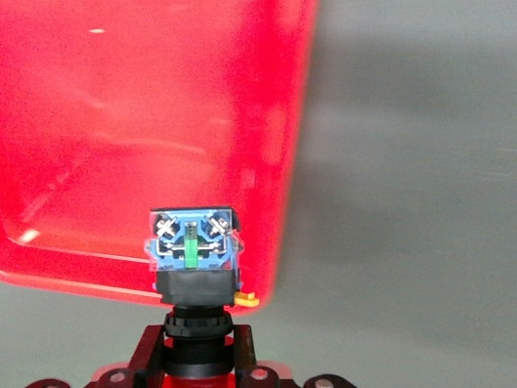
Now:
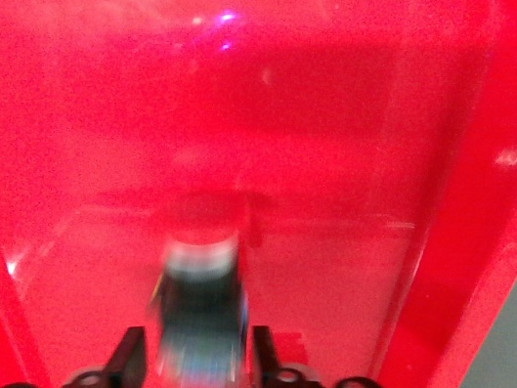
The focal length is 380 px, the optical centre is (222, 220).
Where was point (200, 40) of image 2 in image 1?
out of view
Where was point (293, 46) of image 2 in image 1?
out of view
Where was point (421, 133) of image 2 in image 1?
out of view
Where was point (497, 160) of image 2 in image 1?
out of view
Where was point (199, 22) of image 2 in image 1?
out of view
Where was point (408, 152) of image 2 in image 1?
out of view
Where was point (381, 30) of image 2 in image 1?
out of view
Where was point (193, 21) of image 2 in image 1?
out of view
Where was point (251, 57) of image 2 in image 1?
out of view
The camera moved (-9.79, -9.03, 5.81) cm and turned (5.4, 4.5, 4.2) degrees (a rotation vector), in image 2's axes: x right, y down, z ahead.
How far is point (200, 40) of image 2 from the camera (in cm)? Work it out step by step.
Same point in image 1: out of view, so can't triangulate
Depth ≈ 13.5 cm
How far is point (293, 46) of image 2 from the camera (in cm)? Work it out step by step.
Same point in image 1: out of view, so can't triangulate
Depth ≈ 13.4 cm
